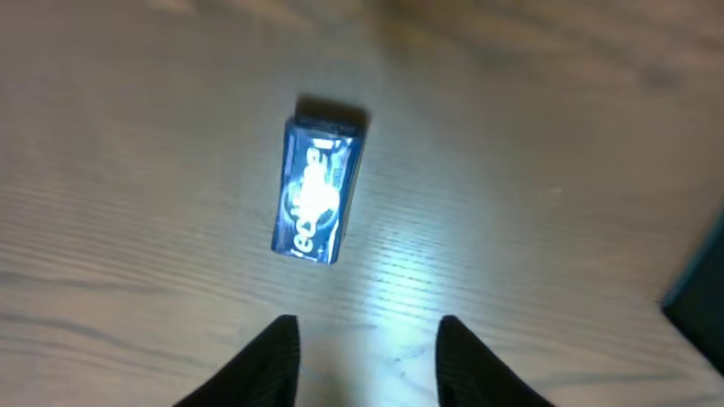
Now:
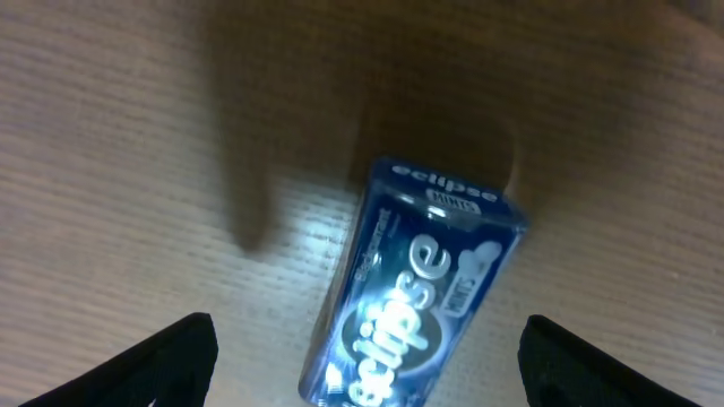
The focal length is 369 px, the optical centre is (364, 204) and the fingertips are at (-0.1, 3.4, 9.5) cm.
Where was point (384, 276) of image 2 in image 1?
[298, 171]
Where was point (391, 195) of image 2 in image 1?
[294, 129]
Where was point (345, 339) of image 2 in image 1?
[286, 209]
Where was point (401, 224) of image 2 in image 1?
[300, 142]
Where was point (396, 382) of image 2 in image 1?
[317, 233]
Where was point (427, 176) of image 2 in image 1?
[316, 121]
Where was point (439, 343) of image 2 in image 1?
[334, 206]
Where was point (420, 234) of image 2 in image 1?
[309, 147]
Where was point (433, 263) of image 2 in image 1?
[319, 162]
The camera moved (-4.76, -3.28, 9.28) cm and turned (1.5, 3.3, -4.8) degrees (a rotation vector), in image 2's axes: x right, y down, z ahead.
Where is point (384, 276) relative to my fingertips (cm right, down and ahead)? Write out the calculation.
Same point in image 1: (298, 171)
Lens distortion: small
Without the rotation = (298, 171) rotated by (-1.5, -3.3, 4.8) degrees = (279, 174)
Parallax in x = 279 − 384 = -105 px
Pixels from centre = 279 − 364 = -85 px
Depth = (focal length × move right − pixels from centre × move ahead) / parallax = (369 × (-4.76) − (-85) × 9.28) / (-105) = (-1756.44 − (-788.8)) / (-105) = -967.64 / (-105) = 9.2 cm
Right of the camera = (x − centre x) × depth / focal length = (384 − 364) × 9.2 / 369 = 0.5 cm
Down from the camera = (y − centre y) × depth / focal length = (276 − 204) × 9.2 / 369 = 1.8 cm
Offset = (right, down, depth) − fingertips = (0.5, 1.8, 9.2) − (-0.1, 3.4, 9.5) = (0.6, -1.6, -0.3) cm
Between the fingers? maybe
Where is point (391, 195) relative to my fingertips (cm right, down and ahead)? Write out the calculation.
Same point in image 1: (294, 129)
Lens distortion: small
Without the rotation = (294, 129) rotated by (-1.5, -3.3, 4.8) degrees = (278, 132)
Parallax in x = 278 − 391 = -113 px
Pixels from centre = 278 − 364 = -86 px
Depth = (focal length × move right − pixels from centre × move ahead) / parallax = (369 × (-4.76) − (-86) × 9.28) / (-113) = (-1756.44 − (-798.08)) / (-113) = -958.36 / (-113) = 8.5 cm
Right of the camera = (x − centre x) × depth / focal length = (391 − 364) × 8.5 / 369 = 0.6 cm
Down from the camera = (y − centre y) × depth / focal length = (195 − 204) × 8.5 / 369 = -0.2 cm
Offset = (right, down, depth) − fingertips = (0.6, -0.2, 8.5) − (-0.1, 3.4, 9.5) = (0.7, -3.6, -1.0) cm
Between the fingers? no
